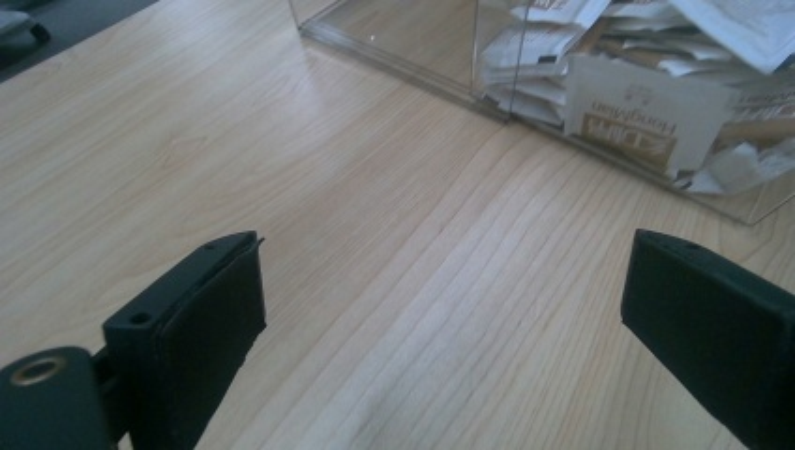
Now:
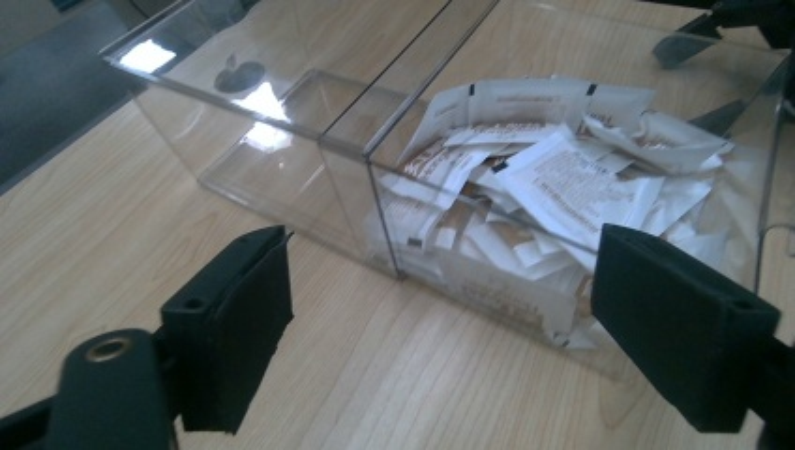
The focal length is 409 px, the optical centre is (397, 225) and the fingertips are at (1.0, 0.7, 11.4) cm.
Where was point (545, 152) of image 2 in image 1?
out of view
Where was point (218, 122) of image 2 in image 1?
out of view
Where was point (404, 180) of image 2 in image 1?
[535, 10]
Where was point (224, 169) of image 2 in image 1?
[336, 14]
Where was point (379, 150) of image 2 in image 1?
out of view
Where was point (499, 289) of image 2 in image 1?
[634, 108]
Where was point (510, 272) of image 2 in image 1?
[660, 76]
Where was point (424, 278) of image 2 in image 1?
[537, 120]
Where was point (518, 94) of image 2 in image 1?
out of view
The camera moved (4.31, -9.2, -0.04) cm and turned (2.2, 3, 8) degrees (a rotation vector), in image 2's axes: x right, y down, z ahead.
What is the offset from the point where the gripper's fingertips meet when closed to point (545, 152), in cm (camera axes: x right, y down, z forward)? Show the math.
Same point in image 1: out of view, so can't triangulate
Estimated depth ≈ 20.0 cm
Right of the camera = (x − centre x) × depth ÷ focal length = (545 − 397) × 20.0 ÷ 409 = 7.2 cm
Down from the camera = (y − centre y) × depth ÷ focal length = (152 − 225) × 20.0 ÷ 409 = -3.6 cm
Offset = (right, down, depth) − fingertips = (7.2, -3.6, 20.0) − (1.0, 0.7, 11.4) = (6.2, -4.3, 8.6) cm
If I closed now, would that point be between the fingertips? no
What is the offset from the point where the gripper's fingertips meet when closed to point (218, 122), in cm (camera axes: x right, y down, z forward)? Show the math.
Same point in image 1: out of view, so can't triangulate
Estimated depth ≈ 20.8 cm
Right of the camera = (x − centre x) × depth ÷ focal length = (218 − 397) × 20.8 ÷ 409 = -9.1 cm
Down from the camera = (y − centre y) × depth ÷ focal length = (122 − 225) × 20.8 ÷ 409 = -5.2 cm
Offset = (right, down, depth) − fingertips = (-9.1, -5.2, 20.8) − (1.0, 0.7, 11.4) = (-10.1, -5.9, 9.4) cm
If I closed now, would that point be between the fingertips? no
